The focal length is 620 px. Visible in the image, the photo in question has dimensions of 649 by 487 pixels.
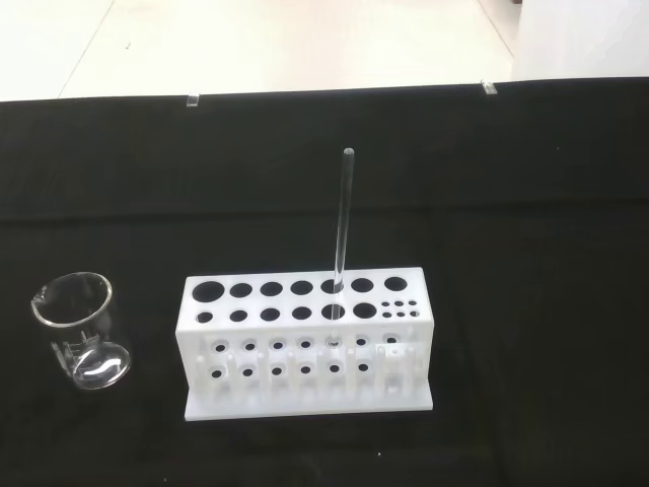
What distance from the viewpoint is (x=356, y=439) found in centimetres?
55.7

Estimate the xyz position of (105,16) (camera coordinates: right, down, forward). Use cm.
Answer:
(-109.5, -112.7, 309.1)

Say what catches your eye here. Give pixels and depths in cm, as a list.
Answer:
- rack [305,339]: 55.7 cm
- rod [343,218]: 50.6 cm

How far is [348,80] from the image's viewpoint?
100.49 inches

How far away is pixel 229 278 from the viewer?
593mm

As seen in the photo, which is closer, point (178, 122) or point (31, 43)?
point (178, 122)

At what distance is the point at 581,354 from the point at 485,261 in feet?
0.509

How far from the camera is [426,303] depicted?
22.05 inches

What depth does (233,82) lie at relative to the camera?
2553mm

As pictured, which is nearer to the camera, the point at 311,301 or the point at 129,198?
the point at 311,301

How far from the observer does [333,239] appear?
0.764 m

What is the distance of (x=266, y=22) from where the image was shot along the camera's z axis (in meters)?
3.005

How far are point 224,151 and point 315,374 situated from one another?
0.454 metres

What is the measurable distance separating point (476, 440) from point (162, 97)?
77.0cm

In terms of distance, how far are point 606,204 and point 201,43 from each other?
7.893ft

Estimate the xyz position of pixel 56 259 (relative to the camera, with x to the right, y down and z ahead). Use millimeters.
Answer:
(-324, 18, 747)

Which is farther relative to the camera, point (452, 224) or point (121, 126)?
point (121, 126)

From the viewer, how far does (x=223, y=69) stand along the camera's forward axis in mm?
2642
